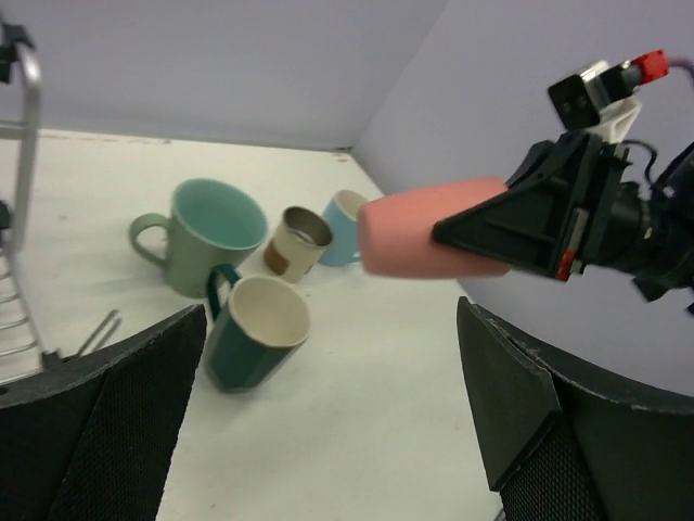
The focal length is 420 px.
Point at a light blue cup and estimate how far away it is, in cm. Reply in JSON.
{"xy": [342, 223], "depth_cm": 60.8}
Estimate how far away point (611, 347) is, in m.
0.73
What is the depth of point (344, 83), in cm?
86.3
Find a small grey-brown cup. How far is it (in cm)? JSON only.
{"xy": [298, 242], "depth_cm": 54.0}
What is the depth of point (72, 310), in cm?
40.6
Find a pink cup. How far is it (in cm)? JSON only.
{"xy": [418, 232], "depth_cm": 28.5}
